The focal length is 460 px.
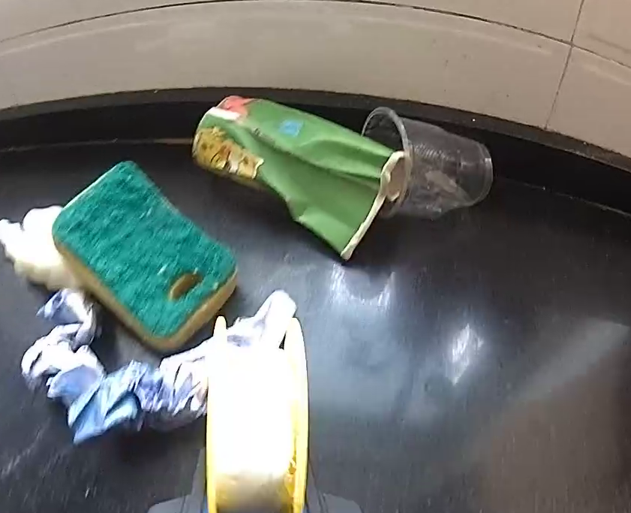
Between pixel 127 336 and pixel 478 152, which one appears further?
pixel 478 152

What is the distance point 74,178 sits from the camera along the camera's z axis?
13.23 inches

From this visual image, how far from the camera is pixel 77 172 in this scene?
0.341 meters

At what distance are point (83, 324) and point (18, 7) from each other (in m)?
0.265

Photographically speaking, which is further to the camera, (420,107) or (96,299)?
(420,107)

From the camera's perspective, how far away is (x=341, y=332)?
24.5cm

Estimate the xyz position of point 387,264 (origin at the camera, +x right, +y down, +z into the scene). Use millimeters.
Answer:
(43, 4, 273)

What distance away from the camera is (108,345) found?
0.241 m

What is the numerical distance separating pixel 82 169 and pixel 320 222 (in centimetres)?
21.0

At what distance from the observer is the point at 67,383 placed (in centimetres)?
19.0

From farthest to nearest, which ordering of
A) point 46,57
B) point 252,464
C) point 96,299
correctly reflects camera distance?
point 46,57
point 96,299
point 252,464

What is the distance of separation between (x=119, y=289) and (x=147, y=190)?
0.198ft

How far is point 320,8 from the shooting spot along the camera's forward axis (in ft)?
0.870

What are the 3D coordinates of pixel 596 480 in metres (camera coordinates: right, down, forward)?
(0.156, 0.107, 0.191)

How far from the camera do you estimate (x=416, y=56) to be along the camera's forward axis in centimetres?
28.0

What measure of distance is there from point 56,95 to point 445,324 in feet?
1.176

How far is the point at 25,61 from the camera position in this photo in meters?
0.312

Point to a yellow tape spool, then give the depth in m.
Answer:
[257,417], 0.095 m
